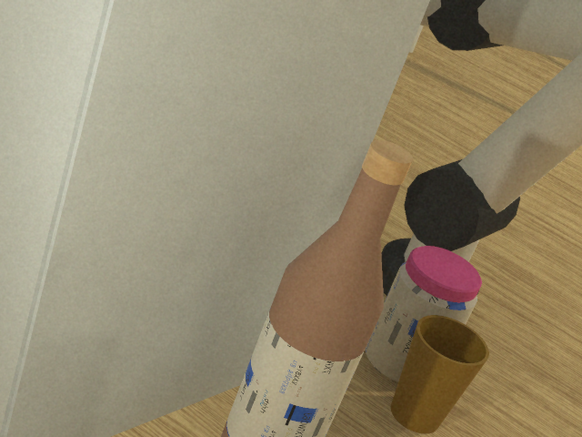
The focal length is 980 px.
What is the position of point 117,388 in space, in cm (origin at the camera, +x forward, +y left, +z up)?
(74.4, 13.1, -12.8)

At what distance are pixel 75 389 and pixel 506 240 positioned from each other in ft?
2.47

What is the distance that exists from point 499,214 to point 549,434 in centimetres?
23.4

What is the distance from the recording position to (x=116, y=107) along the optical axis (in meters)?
0.58

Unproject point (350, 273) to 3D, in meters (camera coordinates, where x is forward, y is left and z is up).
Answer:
(0.672, -0.041, -0.038)

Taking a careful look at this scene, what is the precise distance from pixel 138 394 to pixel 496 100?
1.20 m

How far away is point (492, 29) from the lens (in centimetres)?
107.3

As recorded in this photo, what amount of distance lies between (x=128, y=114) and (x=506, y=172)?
0.52m

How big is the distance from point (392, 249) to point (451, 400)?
0.868 feet

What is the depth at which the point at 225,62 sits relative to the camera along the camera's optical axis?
62.1 cm

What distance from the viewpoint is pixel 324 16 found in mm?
664

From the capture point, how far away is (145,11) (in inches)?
21.63

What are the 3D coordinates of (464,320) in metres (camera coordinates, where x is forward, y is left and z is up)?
(0.926, -0.164, -0.096)

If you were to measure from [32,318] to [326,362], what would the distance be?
204 millimetres

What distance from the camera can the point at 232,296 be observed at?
785mm

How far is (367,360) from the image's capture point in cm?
97.4

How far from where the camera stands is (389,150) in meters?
0.65

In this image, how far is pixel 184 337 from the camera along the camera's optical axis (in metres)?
0.77
